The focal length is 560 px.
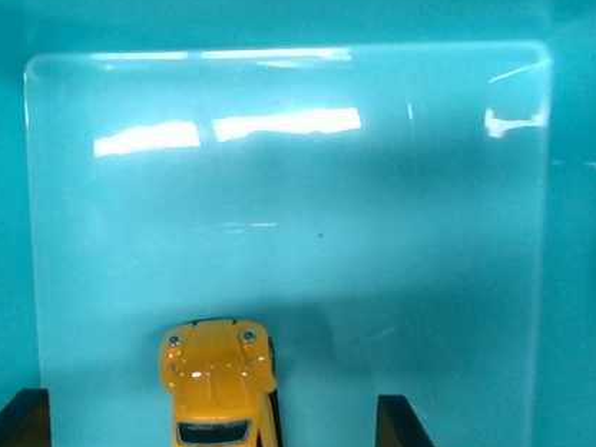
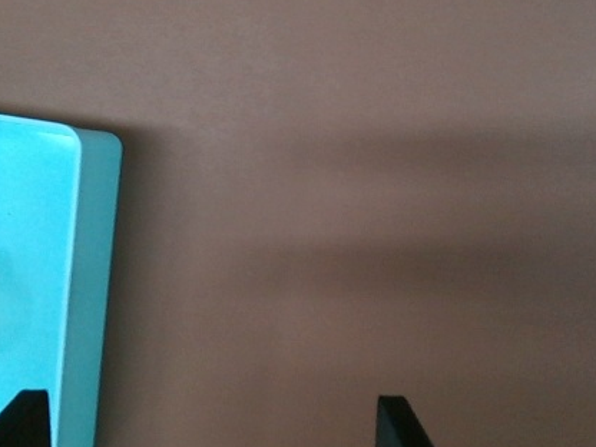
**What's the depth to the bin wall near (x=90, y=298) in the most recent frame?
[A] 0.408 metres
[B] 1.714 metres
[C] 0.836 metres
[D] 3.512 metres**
[A] 0.408 metres

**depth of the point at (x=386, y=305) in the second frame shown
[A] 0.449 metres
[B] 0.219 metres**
[A] 0.449 metres

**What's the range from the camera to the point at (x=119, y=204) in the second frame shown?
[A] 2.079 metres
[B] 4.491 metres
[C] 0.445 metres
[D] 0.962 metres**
[C] 0.445 metres

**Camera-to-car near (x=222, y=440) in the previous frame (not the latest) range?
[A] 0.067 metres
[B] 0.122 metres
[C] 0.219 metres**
[C] 0.219 metres

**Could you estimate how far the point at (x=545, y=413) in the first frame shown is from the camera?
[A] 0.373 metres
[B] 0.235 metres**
[B] 0.235 metres

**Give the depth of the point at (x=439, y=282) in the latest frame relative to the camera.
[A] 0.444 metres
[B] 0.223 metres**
[A] 0.444 metres

